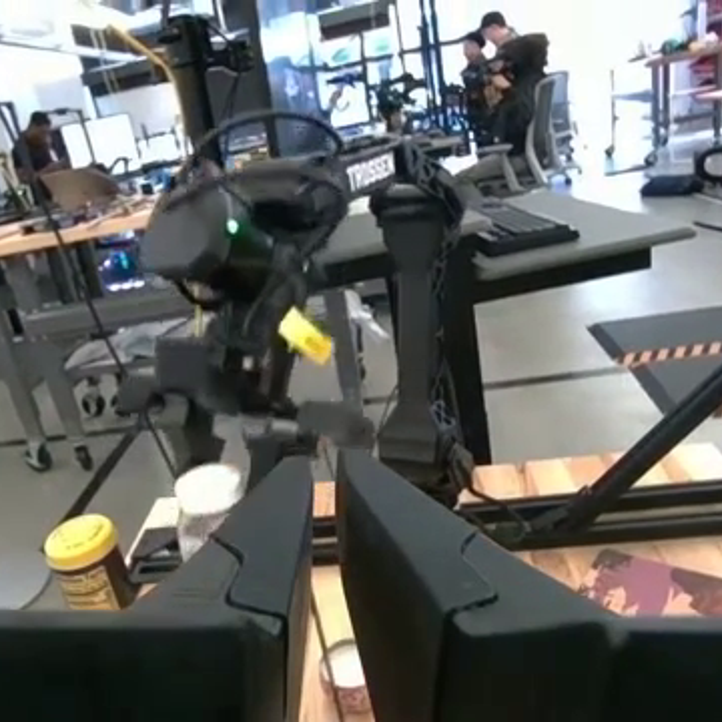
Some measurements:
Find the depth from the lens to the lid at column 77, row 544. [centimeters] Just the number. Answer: 45.2
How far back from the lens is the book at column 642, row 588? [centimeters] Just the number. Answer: 63.0
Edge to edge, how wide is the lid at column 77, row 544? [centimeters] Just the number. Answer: 4.9
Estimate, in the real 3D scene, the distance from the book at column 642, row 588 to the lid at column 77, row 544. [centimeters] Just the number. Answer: 53.7
